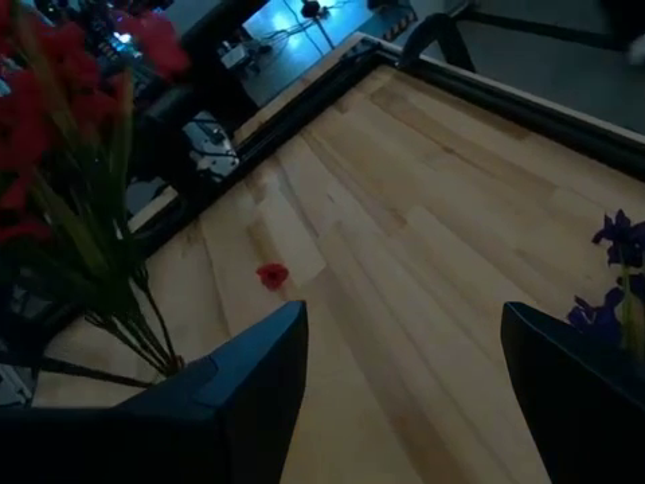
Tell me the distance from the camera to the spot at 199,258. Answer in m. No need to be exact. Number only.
0.65
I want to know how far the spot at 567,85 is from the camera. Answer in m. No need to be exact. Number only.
1.62
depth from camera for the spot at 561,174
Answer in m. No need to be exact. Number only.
0.37
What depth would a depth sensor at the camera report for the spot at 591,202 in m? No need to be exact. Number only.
0.34
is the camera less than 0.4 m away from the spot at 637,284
Yes.
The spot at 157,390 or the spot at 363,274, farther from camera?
spot at 363,274
